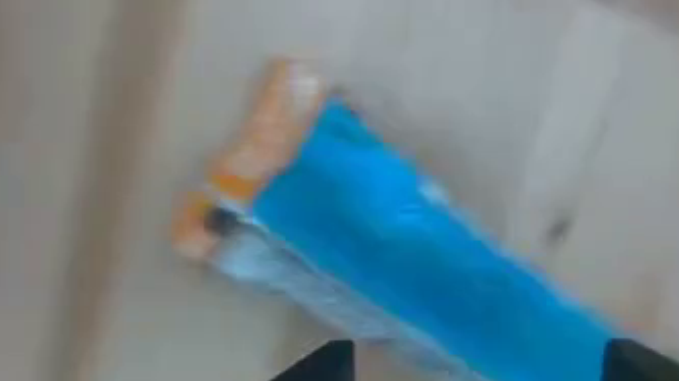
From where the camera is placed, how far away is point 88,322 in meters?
0.13

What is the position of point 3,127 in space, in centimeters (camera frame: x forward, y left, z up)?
(12.4, 5.8, 1.1)

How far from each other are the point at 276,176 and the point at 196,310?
32 millimetres

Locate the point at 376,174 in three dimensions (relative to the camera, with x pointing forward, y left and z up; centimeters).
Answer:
(12.6, -0.7, 0.3)

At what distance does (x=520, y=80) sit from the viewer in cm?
13.8

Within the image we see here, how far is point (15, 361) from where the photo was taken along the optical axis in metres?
0.13

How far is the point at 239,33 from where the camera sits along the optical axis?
12.7cm

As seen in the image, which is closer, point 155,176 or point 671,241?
point 155,176

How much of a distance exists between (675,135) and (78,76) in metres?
0.12

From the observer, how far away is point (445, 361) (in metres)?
0.13

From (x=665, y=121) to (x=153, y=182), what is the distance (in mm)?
111

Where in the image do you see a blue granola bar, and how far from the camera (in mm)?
[406,280], 125 mm

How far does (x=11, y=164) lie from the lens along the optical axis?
0.12 metres

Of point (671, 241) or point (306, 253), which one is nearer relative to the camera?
point (306, 253)

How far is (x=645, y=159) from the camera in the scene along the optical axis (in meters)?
0.15

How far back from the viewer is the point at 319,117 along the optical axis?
13.2cm

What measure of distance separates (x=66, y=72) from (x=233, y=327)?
0.06 meters
